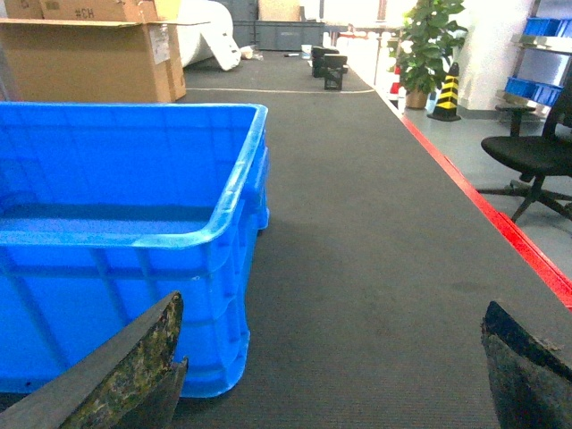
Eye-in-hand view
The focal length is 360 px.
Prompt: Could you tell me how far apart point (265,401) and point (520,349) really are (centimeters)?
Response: About 26.6 centimeters.

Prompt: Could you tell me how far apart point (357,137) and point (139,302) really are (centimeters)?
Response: About 81.1 centimeters.

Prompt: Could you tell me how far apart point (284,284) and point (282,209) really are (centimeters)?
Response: About 19.1 centimeters.

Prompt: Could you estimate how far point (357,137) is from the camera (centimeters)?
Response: About 95.3 centimeters.

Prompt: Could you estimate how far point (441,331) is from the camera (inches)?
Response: About 14.6 inches.

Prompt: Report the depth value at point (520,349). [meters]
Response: About 0.084 meters.

